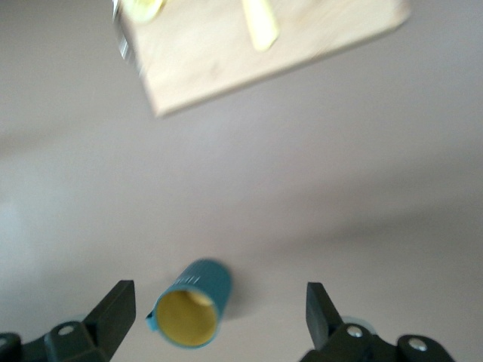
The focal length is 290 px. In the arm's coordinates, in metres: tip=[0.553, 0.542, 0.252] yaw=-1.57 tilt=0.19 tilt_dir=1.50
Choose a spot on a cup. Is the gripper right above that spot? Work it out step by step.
Cup: at (186, 313)
Going straight down, the gripper lands at: (267, 206)
Gap right in the image: about -0.106 m
Gap up in the image: about -0.141 m
Image right, in the arm's axes = (cos(yaw), sin(yaw)) = (cos(-1.57), sin(-1.57)) = (0.001, -1.000)
Image up, in the arm's axes = (-sin(yaw), cos(yaw)) = (1.000, 0.001)
Move = gap right * image right + gap up * image up = -0.106 * (0.001, -1.000) + (-0.141) * (1.000, 0.001) = (-0.141, 0.106) m
New position = tip + move = (0.553, 0.542) + (-0.141, 0.106) = (0.412, 0.648) m
Distance to move = sqrt((-0.141)^2 + 0.106^2) = 0.176 m
Lined up (within 0.02 m)? 0.176 >= 0.02, so no
